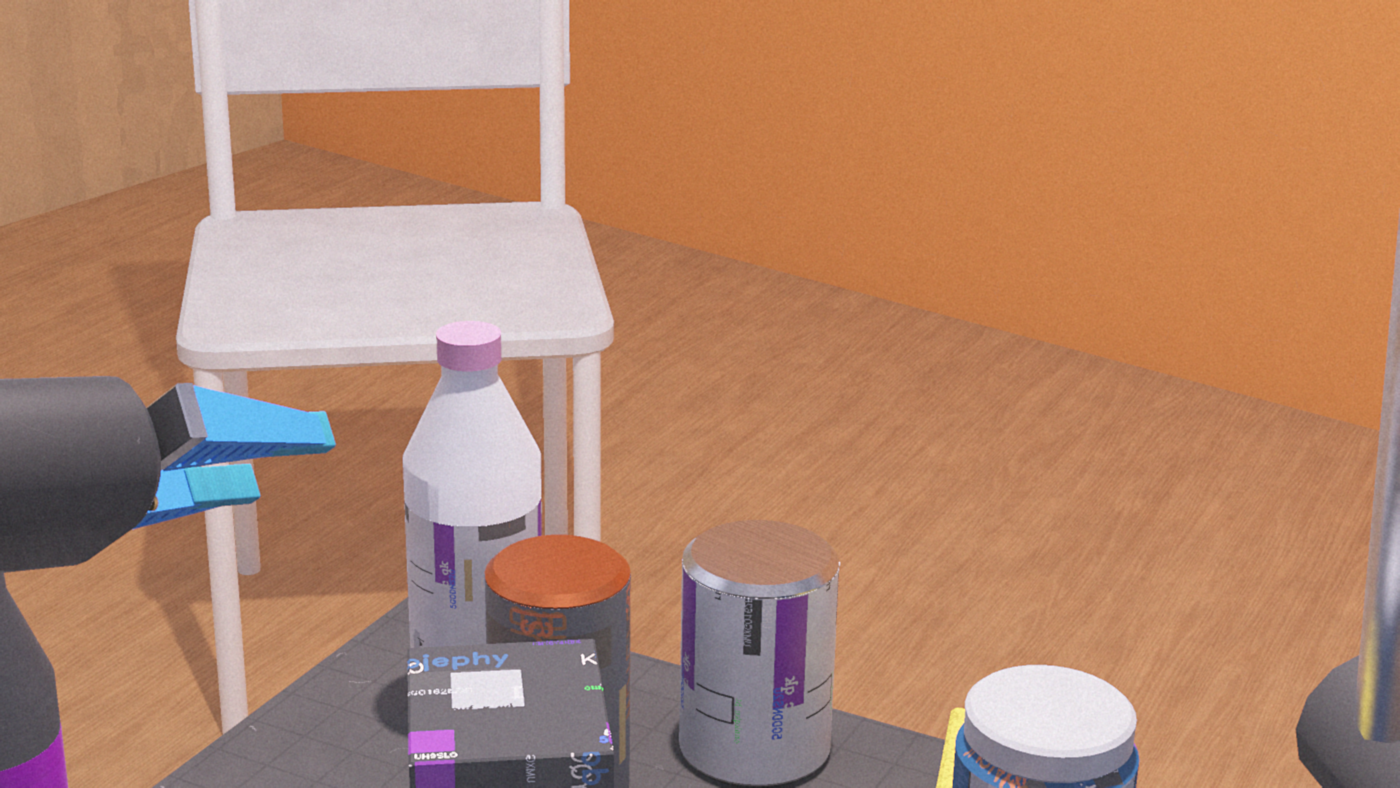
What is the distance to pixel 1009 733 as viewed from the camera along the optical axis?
846 mm

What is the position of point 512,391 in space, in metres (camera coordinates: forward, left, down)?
(3.211, 0.276, -0.004)

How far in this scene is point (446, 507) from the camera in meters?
1.01

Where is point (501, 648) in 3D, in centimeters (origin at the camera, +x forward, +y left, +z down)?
(77.0, 7.0, 9.0)

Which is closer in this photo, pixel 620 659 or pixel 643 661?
pixel 620 659

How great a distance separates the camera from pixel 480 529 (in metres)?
1.02

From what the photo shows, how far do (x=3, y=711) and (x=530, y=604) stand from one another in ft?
0.76

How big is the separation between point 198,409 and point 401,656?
0.55 metres

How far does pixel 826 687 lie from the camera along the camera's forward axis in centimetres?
103.5

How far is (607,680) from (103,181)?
10.610 feet

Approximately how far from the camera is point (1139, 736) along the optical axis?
2379mm

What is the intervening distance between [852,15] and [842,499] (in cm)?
92.2

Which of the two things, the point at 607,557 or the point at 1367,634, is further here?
the point at 607,557

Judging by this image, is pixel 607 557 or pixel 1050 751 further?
pixel 607 557

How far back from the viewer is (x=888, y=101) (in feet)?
11.35

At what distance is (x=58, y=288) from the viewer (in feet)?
11.69

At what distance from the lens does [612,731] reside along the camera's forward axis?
1.00m

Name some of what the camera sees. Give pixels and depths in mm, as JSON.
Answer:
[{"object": "can", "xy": [757, 652], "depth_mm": 1006}]
